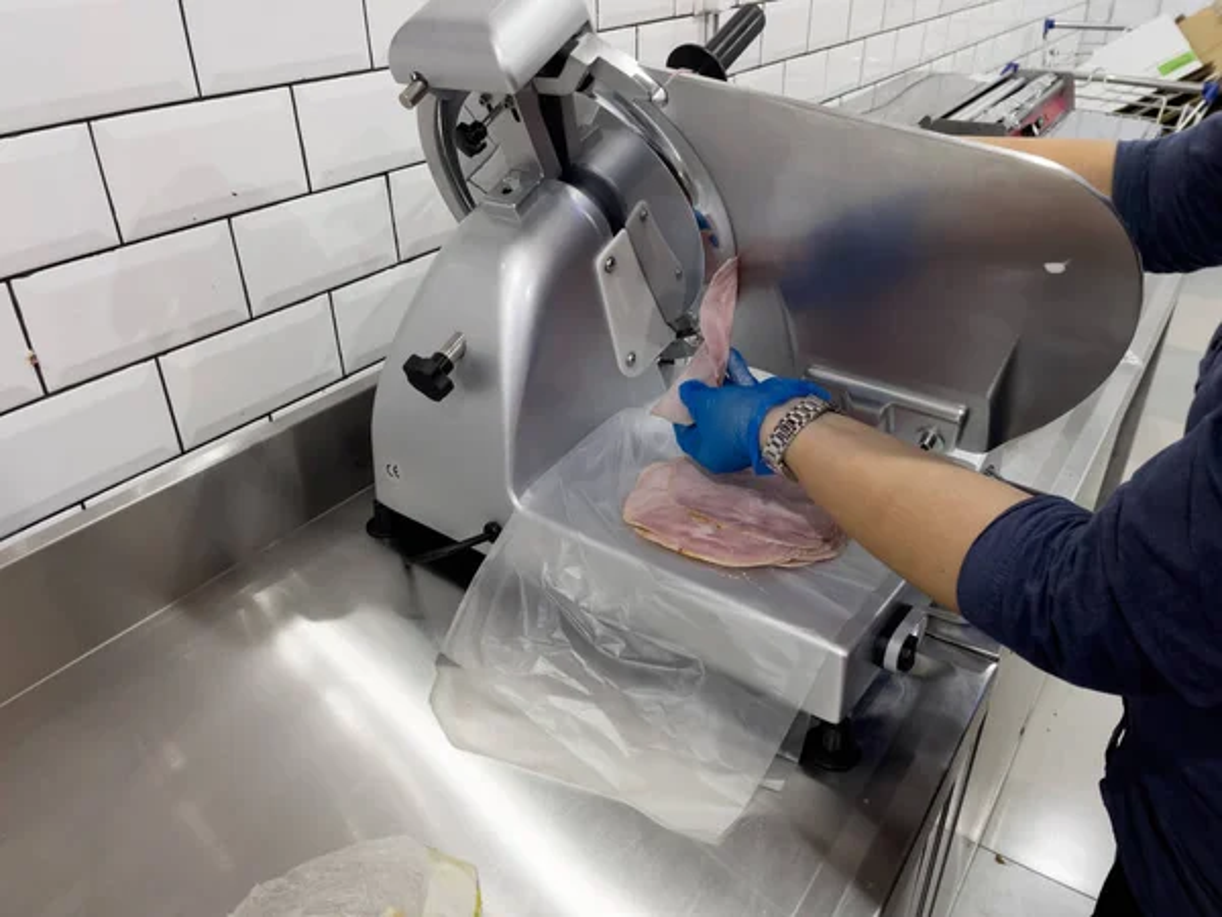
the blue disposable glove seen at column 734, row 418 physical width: 93 millimeters
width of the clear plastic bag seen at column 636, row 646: 274 millimeters
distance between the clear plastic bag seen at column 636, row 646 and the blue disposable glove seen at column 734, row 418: 200 millimeters
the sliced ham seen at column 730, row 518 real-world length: 177 millimeters
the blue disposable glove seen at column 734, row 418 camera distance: 1057 millimeters
